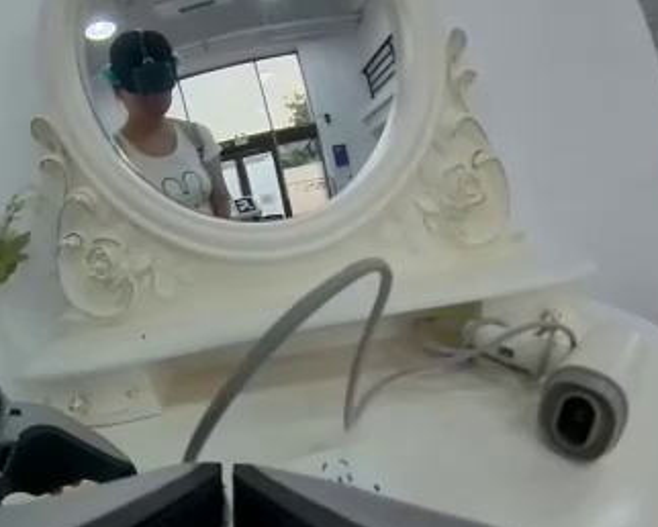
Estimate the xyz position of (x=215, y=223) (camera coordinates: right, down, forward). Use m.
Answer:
(-0.140, -0.053, 0.372)

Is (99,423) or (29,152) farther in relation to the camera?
(29,152)

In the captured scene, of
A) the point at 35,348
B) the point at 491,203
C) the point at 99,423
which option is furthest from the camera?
the point at 491,203

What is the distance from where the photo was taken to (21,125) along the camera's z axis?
290 mm

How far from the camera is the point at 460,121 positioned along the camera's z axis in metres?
0.430

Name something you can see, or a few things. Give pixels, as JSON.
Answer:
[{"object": "mirror", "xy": [223, 70]}]

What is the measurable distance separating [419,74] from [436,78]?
24 mm

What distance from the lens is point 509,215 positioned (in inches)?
18.41

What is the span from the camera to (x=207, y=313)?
37.6 centimetres

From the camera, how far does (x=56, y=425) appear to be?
0.458 feet

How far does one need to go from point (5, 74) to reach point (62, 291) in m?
0.364

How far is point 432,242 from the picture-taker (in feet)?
1.490

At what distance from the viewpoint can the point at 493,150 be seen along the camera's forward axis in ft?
1.478

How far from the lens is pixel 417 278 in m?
0.438

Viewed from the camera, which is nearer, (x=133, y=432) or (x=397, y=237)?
(x=133, y=432)

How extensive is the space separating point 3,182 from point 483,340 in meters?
0.670

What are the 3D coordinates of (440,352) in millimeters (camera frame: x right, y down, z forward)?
(140, 105, 379)

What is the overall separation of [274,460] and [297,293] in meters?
0.225
